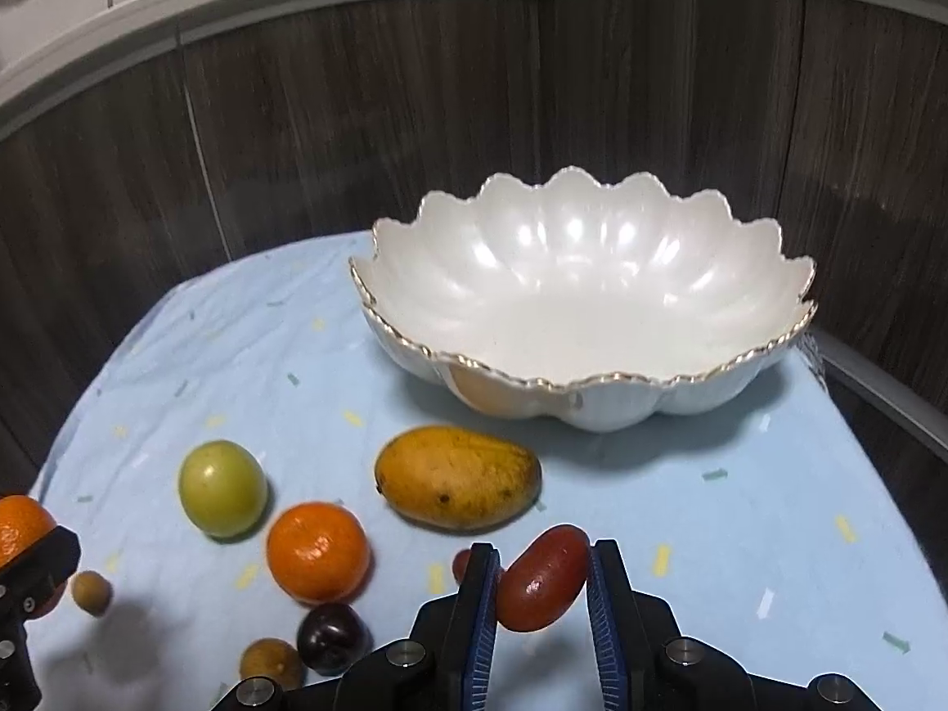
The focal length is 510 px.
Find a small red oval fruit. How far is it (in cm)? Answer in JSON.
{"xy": [541, 586], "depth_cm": 10.7}
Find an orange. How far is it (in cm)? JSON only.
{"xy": [318, 553], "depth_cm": 18.2}
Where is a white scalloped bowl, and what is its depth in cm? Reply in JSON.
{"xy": [572, 298], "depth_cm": 36.4}
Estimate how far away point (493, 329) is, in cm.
33.0
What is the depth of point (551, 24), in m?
0.499
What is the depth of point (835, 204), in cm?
34.7
